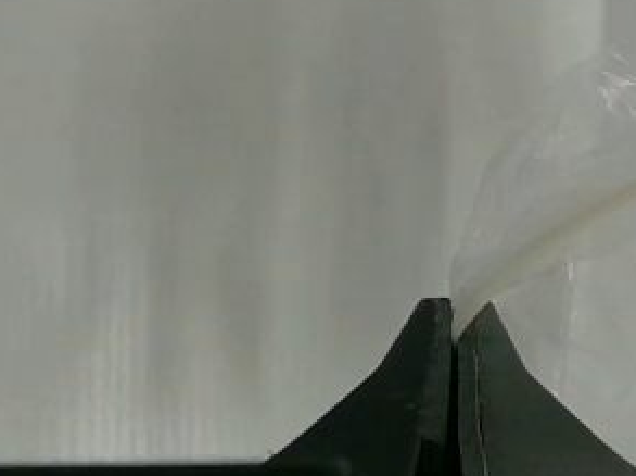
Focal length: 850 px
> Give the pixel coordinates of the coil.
No coil in this image.
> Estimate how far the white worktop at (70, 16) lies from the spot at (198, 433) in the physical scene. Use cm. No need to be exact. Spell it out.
Thirteen centimetres.
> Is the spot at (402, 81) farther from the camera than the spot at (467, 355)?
Yep.
